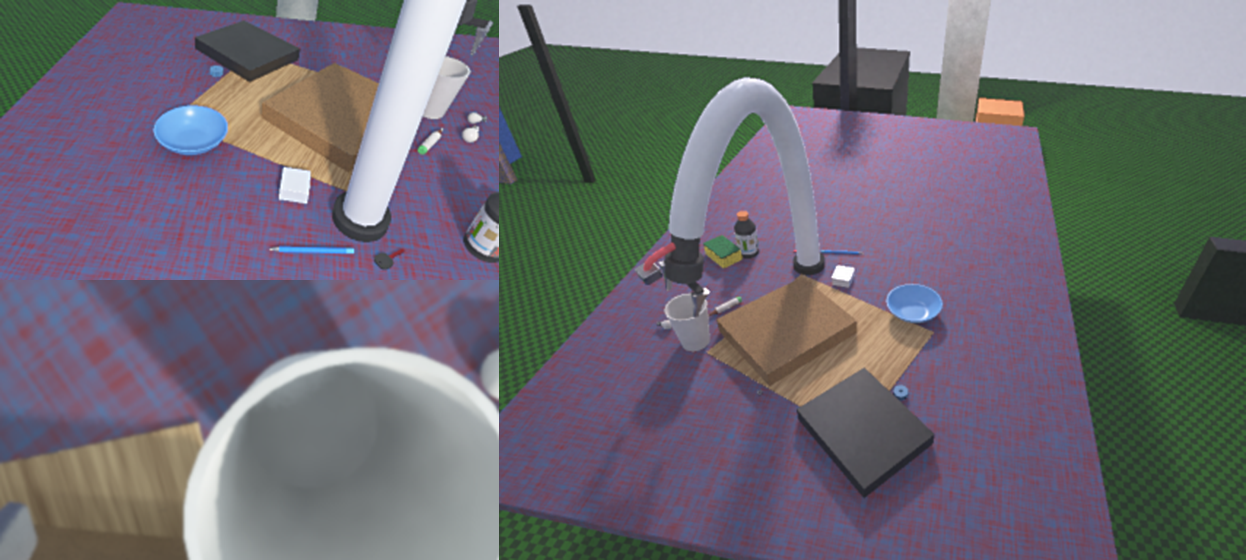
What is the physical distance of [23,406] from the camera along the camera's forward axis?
24.4cm

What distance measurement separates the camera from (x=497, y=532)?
0.146m

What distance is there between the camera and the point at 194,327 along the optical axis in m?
0.236

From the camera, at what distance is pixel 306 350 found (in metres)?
0.239
